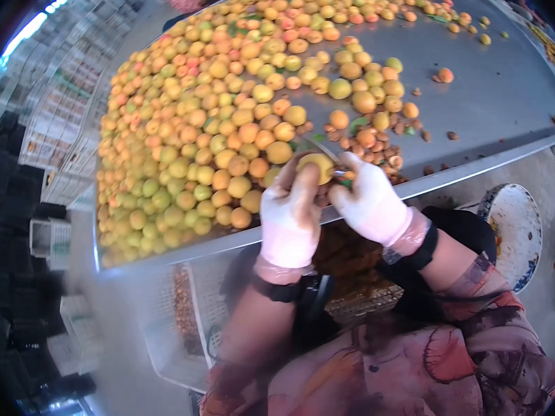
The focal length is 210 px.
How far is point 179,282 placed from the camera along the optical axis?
34.03 inches

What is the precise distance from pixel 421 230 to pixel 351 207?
0.306 feet

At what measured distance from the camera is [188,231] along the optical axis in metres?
0.411

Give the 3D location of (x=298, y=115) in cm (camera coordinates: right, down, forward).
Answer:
(4.0, -18.6, 40.0)

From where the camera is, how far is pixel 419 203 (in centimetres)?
65.0

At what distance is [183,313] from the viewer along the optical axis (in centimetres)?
79.5

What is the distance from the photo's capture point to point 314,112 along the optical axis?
49.4 centimetres

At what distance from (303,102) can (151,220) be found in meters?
0.453

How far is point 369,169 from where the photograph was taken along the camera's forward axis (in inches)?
8.93

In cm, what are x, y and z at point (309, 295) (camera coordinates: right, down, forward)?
(4.1, 11.2, 25.5)

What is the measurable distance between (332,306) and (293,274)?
0.441 m

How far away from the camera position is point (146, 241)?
0.415 metres

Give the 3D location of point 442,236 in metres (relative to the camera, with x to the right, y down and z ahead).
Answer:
(0.211, 0.034, 0.211)

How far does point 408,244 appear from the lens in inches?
8.36

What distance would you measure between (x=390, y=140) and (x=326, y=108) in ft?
0.599

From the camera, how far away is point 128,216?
40.2 centimetres
